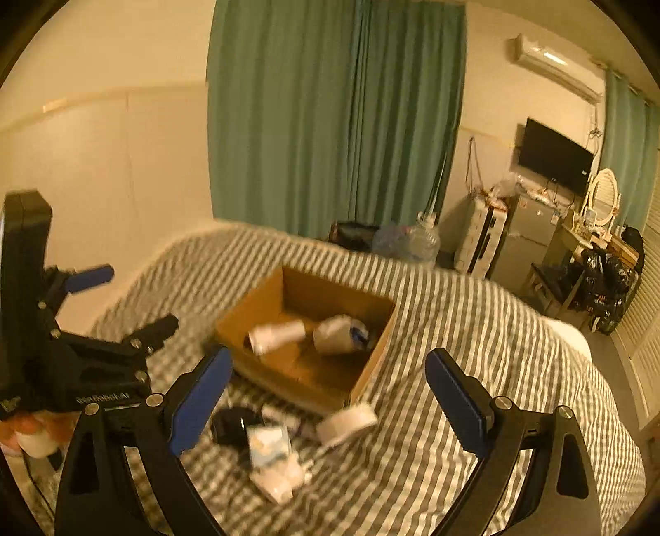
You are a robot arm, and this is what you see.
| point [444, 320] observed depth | 17.0in |
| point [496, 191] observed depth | 65.4in |
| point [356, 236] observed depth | 88.3in |
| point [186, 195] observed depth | 31.2in |
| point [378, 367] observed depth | 16.5in |
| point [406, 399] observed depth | 12.8in |
